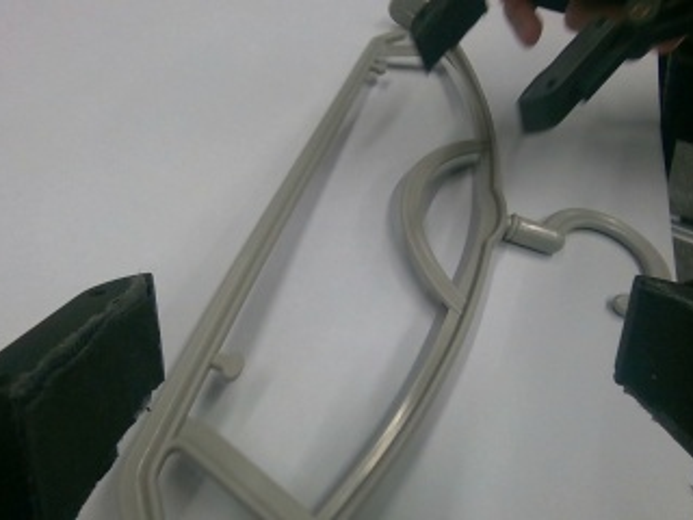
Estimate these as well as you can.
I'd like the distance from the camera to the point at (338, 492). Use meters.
I'd estimate 0.152 m.
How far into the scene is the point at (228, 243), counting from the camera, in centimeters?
Estimated at 21.3 cm.
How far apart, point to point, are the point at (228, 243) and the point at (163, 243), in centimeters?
The distance is about 2.8 cm.
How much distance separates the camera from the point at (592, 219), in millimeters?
Roughly 248 mm.
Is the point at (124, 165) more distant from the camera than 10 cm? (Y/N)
Y.
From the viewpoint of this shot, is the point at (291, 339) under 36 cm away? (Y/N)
Y.
